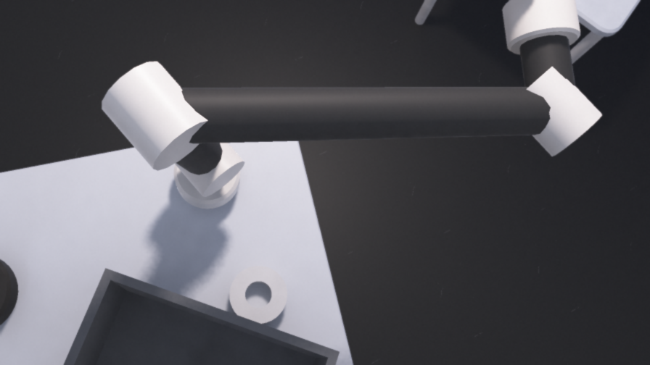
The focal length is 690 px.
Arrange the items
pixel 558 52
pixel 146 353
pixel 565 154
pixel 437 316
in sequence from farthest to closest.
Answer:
1. pixel 565 154
2. pixel 437 316
3. pixel 146 353
4. pixel 558 52

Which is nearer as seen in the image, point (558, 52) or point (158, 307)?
point (558, 52)

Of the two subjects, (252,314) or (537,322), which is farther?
(537,322)

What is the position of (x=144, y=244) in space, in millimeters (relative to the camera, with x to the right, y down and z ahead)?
(-221, 76, 852)

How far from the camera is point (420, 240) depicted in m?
1.859

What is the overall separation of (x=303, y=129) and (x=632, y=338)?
1596mm

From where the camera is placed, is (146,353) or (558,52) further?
(146,353)

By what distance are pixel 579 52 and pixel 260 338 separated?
3.915 ft

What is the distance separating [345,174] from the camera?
187.8 centimetres

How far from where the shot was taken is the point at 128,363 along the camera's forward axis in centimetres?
81.3

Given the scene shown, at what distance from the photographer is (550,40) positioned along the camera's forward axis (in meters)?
0.675

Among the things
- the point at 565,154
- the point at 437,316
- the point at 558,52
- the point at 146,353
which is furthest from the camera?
the point at 565,154

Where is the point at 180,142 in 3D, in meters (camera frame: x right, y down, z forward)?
(-0.117, -0.033, 0.563)

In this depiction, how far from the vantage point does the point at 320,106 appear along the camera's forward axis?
595 millimetres

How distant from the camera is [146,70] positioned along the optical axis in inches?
22.00

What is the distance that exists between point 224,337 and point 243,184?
19.2 centimetres

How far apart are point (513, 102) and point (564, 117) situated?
53 mm

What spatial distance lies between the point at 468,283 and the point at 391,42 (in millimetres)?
713

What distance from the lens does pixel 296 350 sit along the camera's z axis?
83.7 cm

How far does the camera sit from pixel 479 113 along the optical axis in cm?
63.9

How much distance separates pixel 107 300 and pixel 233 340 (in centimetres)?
16.8

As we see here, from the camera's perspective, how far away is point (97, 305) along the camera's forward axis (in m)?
0.712

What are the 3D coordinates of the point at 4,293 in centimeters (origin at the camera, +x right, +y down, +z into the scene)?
(-36.2, 12.6, 78.4)
